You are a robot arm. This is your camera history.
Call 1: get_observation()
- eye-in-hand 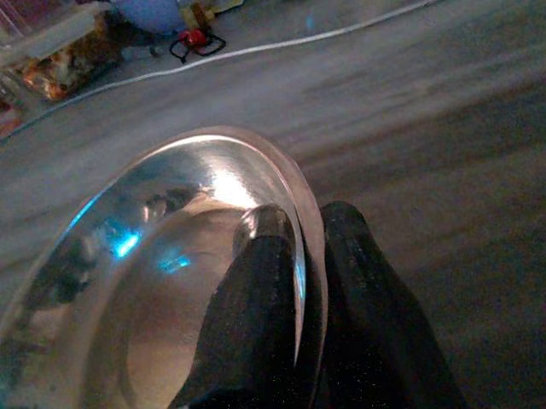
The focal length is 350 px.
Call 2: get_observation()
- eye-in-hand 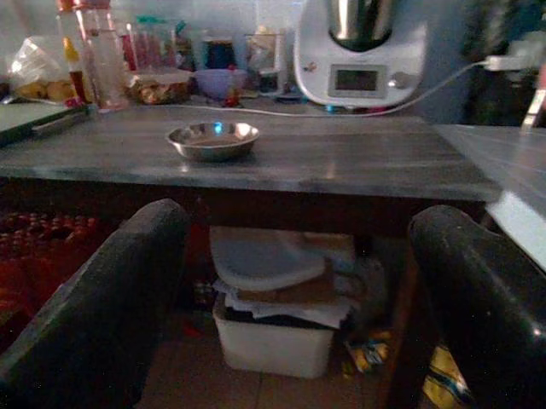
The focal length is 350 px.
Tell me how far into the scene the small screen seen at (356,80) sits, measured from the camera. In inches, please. 28.9 inches.
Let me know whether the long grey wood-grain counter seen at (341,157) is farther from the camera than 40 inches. No.
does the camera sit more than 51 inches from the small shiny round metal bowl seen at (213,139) No.
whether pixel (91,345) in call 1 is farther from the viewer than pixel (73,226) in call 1 No.
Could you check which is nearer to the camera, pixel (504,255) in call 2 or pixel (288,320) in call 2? Pixel (504,255) in call 2.
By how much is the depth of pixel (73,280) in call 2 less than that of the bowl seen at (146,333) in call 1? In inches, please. 3.1 inches.
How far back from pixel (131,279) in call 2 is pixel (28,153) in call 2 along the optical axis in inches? 18.1 inches.
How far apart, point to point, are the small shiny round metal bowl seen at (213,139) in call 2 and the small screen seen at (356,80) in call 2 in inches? 14.6 inches.
